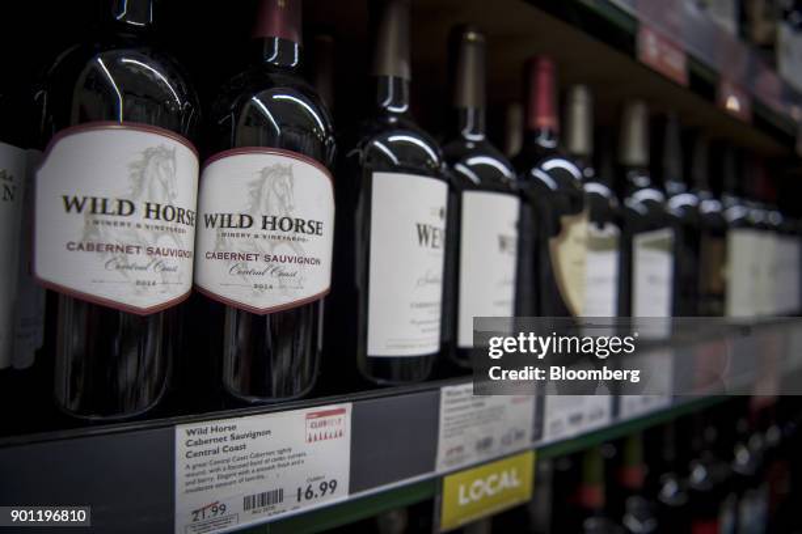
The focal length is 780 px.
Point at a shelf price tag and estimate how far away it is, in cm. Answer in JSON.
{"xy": [481, 426], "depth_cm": 59.5}
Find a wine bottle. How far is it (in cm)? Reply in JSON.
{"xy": [477, 207], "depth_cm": 63.3}
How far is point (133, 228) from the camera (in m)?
0.44
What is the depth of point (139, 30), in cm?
47.8
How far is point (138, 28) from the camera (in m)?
0.48
